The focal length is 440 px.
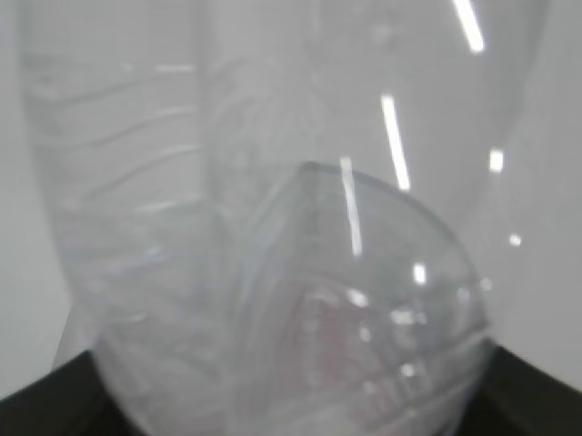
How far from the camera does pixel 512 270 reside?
0.322 meters

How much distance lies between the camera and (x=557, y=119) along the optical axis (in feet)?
1.017

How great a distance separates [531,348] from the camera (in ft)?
1.009

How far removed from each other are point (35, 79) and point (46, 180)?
78mm

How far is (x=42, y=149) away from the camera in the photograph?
0.352 meters

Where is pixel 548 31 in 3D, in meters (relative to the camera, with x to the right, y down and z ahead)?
(0.185, -0.124, 0.326)

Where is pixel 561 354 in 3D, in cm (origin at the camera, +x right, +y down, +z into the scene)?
(17.7, 10.1, 29.7)

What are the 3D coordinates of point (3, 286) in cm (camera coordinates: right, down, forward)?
(-20.6, 6.0, 32.0)

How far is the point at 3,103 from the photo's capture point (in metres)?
0.311

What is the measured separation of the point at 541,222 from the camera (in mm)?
312

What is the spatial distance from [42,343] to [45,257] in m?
0.071

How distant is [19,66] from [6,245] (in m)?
0.130

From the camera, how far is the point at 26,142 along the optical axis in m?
0.336

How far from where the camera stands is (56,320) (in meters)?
0.384

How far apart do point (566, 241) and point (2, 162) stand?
0.390 meters

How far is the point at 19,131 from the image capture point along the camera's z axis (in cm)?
32.8

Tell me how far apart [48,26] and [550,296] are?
0.417 meters

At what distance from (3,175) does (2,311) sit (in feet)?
0.317
